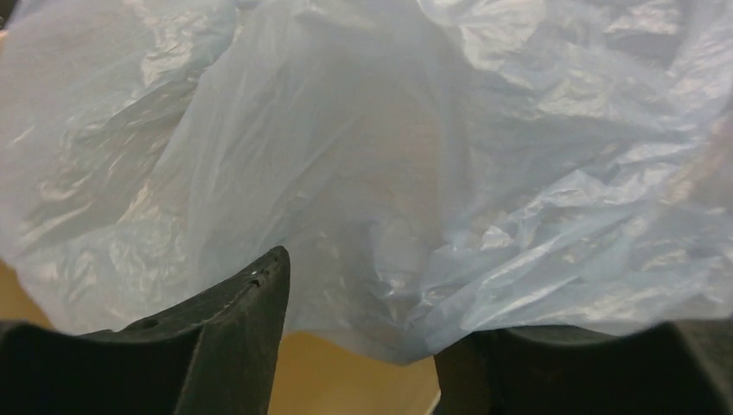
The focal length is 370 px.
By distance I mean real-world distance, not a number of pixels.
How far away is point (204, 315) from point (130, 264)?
88 millimetres

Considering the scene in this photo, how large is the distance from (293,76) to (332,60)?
0.02m

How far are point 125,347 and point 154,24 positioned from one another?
16.9 cm

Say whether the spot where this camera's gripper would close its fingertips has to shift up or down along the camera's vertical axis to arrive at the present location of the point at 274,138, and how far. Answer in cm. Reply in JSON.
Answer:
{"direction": "up", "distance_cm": 4.6}

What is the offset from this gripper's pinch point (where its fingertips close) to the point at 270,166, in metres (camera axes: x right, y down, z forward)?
(-0.032, -0.035, -0.004)

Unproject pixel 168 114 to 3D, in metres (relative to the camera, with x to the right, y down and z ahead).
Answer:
(-0.084, -0.042, 0.163)

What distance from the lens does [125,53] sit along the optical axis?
0.16 metres

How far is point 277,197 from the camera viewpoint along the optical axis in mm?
144

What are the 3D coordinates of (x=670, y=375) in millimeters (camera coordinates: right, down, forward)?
(29, 15, 34)

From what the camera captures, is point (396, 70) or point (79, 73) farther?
point (79, 73)

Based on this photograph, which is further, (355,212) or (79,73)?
(79,73)

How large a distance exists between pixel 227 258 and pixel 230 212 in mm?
18

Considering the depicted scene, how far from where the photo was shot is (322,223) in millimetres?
141

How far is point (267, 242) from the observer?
14.3cm

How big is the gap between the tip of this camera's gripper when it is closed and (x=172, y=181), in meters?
0.08

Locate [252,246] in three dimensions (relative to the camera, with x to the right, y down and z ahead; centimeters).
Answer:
(-4.1, 1.4, 14.3)

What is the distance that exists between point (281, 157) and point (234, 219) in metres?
0.03

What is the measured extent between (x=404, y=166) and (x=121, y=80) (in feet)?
0.42

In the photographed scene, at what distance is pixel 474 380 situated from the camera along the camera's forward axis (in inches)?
3.16

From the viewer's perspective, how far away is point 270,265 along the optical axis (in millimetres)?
120

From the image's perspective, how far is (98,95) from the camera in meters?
0.16

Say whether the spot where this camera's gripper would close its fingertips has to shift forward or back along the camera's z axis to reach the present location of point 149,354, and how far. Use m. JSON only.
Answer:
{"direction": "back", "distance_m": 0.099}

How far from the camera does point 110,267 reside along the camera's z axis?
0.15m

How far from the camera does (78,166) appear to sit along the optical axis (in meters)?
0.15

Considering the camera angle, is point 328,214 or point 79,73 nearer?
point 328,214
